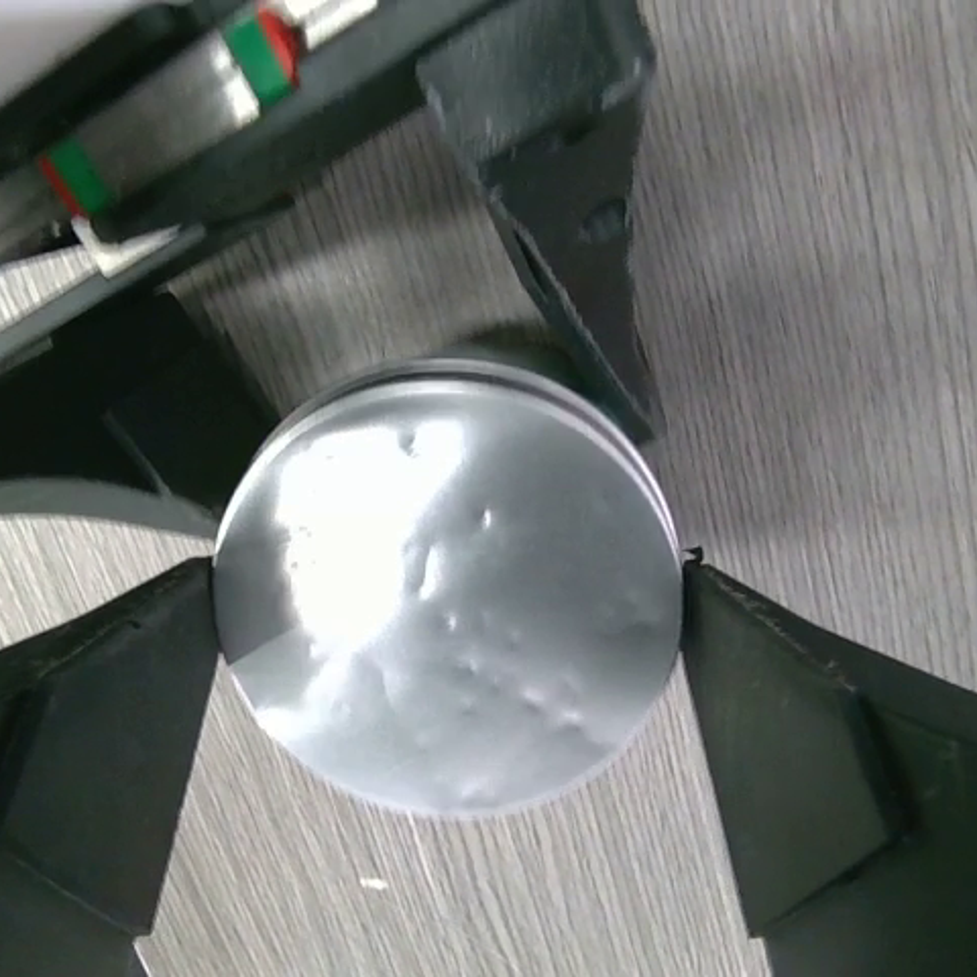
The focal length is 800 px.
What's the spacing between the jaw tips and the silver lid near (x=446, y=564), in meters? 0.016
